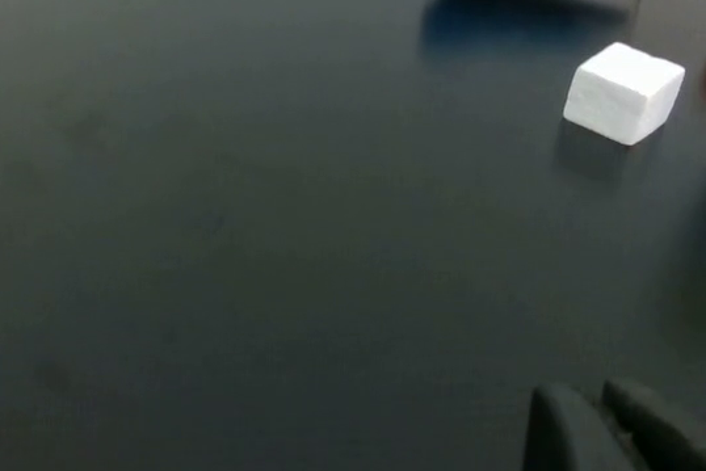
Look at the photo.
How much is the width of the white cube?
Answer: 4.8cm.
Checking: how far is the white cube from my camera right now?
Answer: 35.8cm.
